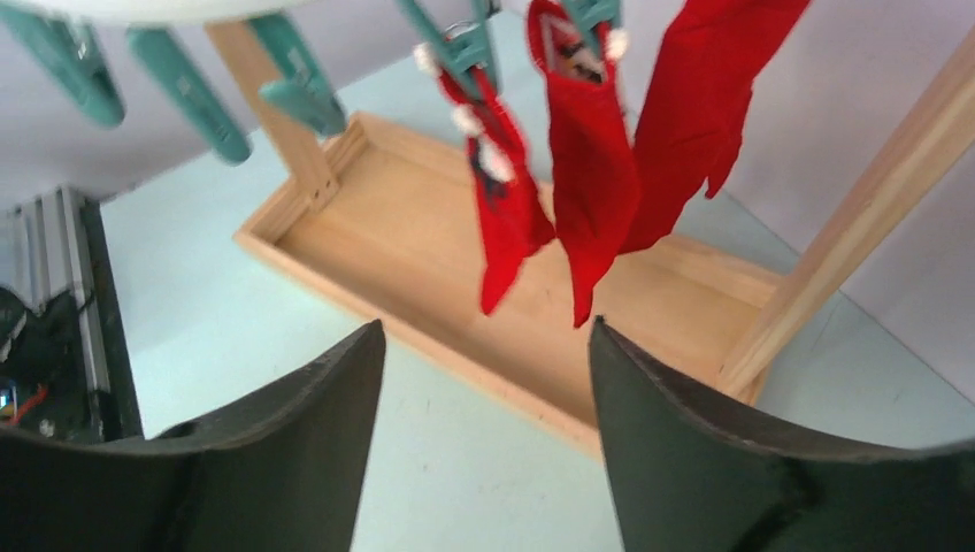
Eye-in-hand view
Does a leftward translation of the gripper move it toward the red sock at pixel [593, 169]? (Y/N)
N

Is the miss distance between the gripper's straight path and the teal clothespin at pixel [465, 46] greater than 0.58 inches? (Y/N)
Y

Which vertical direction in the frame gets the red sock over to the teal clothespin?
up

